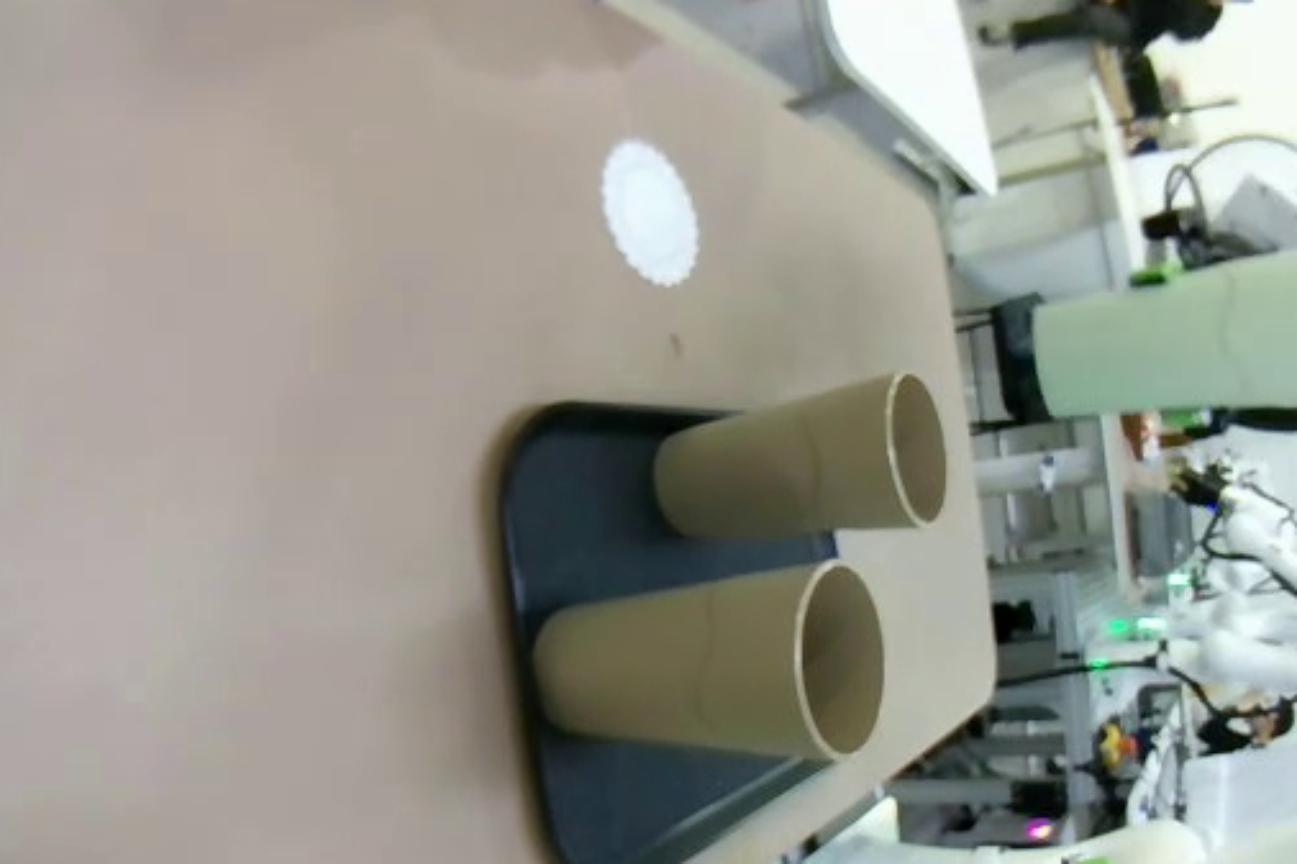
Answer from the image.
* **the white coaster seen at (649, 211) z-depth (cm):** 57.0
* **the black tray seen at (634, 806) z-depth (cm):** 50.6
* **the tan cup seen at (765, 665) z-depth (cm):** 36.4
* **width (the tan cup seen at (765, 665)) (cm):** 7.2
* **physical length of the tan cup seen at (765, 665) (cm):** 16.6
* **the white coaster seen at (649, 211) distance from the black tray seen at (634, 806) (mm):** 366
